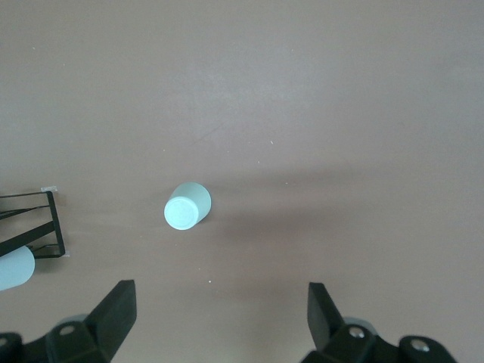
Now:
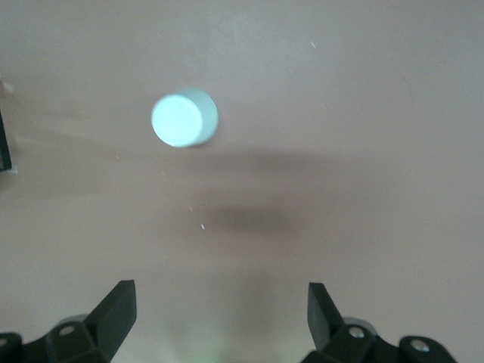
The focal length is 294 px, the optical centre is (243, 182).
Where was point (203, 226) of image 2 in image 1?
[210, 281]
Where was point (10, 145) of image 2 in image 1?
[63, 237]
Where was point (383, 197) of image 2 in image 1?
[345, 242]
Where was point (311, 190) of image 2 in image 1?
[288, 243]
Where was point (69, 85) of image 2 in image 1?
[104, 190]
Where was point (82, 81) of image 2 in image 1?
[112, 186]
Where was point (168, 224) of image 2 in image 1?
[183, 283]
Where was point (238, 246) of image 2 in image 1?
[239, 293]
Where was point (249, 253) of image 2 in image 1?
[249, 298]
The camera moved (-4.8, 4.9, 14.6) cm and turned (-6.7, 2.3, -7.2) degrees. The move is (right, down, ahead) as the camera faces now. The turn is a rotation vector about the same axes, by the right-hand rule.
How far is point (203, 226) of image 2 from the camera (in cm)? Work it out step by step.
In image 1: (210, 281)
Lens distortion: small
With the camera's turn undone = (210, 281) rotated by (6.7, -2.3, 7.2) degrees = (189, 239)
Disparity in x = 189 − 203 = -14 px
Pixels from centre = 189 − 243 = -54 px
Depth = (focal length × move right − pixels from centre × move ahead) / disparity = (294 × (-4.8) − (-54) × 14.6) / (-14) = (-1411.2 − (-788.4)) / (-14) = -622.8 / (-14) = 44.5 cm
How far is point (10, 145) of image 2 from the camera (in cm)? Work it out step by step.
In image 1: (63, 237)
Lens distortion: small
With the camera's turn undone = (63, 237) rotated by (6.7, -2.3, 7.2) degrees = (45, 179)
Disparity in x = 45 − 10 = 35 px
Pixels from centre = 45 − 243 = -198 px
Depth = (focal length × move right − pixels from centre × move ahead) / disparity = (294 × (-4.8) − (-198) × 14.6) / 35 = (-1411.2 − (-2890.8)) / 35 = 1479.6 / 35 = 42.3 cm
